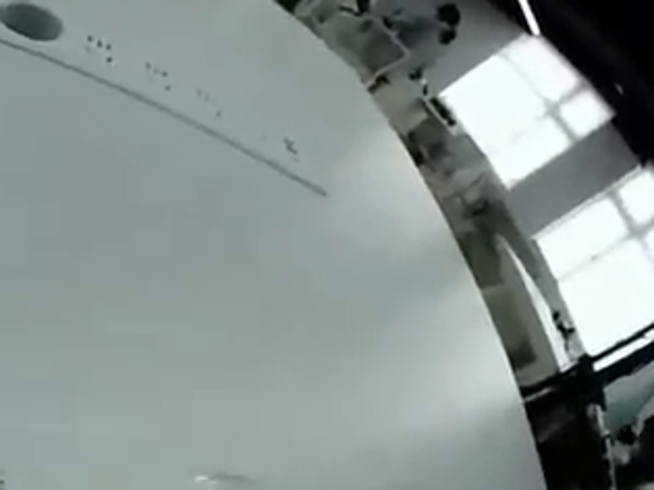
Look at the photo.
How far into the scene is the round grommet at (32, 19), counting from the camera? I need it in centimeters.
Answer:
~18.5 cm
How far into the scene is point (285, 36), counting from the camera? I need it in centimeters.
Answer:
~63.7 cm
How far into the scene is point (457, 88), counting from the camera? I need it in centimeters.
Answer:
~535.1 cm
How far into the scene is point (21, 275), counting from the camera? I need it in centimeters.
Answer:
~11.4 cm
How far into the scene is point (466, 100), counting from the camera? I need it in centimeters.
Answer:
~525.9 cm
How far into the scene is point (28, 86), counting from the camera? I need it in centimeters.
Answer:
~15.9 cm
